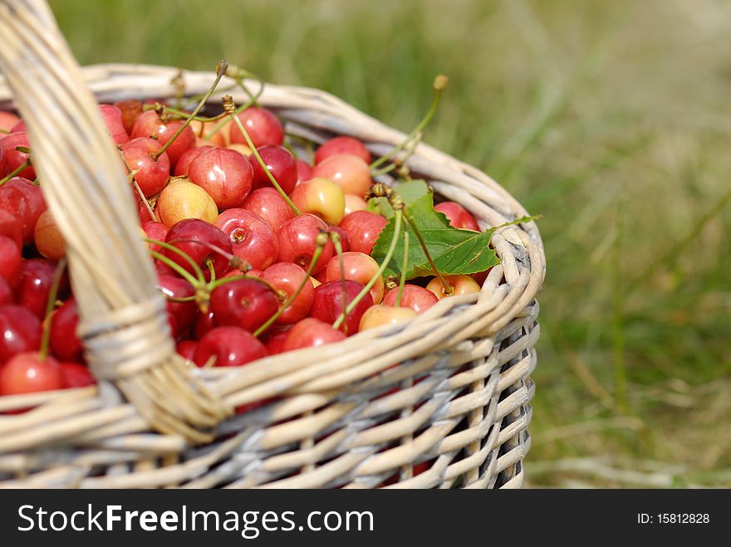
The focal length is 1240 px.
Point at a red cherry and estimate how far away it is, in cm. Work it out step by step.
Pixel: (228, 348)
Edges: (195, 349), (263, 346)
Apparent size = sqrt((263 - 195)^2 + (349 - 346)^2) = 68 px
Real size: about 1.9 cm
Depth = focal length * real size / apparent size = 1240 * 1.9 / 68 = 34.6 cm
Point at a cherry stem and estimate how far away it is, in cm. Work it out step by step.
Pixel: (255, 152)
Edges: (223, 97), (297, 216)
Apparent size = sqrt((297 - 223)^2 + (216 - 97)^2) = 140 px
Real size: about 4.7 cm
Depth = focal length * real size / apparent size = 1240 * 4.7 / 140 = 41.6 cm
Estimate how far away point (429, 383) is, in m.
0.349
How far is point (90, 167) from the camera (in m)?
0.309
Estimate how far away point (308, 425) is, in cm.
33.0
